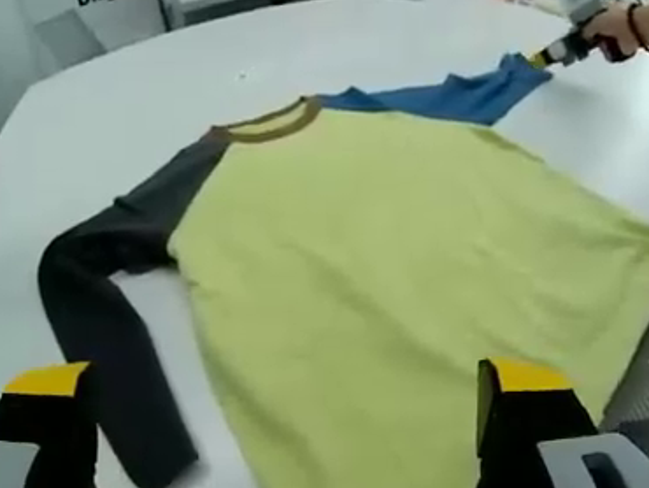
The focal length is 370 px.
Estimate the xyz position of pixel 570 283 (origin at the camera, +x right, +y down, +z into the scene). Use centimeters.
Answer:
(18.1, 3.4, 22.9)

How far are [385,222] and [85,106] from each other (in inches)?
23.05

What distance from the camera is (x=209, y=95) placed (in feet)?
1.61

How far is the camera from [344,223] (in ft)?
0.94

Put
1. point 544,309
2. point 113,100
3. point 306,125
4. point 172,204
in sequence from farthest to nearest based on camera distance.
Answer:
point 113,100 → point 306,125 → point 172,204 → point 544,309

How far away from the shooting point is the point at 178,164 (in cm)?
35.8

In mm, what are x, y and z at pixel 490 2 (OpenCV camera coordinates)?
(615, -822, 1019)

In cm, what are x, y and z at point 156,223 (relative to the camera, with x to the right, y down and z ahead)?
(-13.9, -1.5, 28.9)

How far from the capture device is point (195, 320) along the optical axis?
9.07 inches

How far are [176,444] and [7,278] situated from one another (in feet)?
0.80

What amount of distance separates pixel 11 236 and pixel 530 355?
0.48 metres

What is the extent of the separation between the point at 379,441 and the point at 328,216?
0.573ft

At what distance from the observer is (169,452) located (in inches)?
6.51

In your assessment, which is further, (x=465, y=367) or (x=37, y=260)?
(x=37, y=260)

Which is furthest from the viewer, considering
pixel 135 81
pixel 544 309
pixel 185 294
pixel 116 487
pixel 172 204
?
pixel 135 81

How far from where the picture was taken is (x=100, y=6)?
179.0cm

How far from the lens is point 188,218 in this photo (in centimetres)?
29.9

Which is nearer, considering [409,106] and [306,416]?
[306,416]

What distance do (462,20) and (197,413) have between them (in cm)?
98.9

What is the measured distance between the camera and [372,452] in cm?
16.9

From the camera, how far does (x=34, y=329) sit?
8.68 inches

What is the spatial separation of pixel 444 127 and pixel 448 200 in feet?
0.41

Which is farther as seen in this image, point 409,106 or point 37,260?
point 409,106
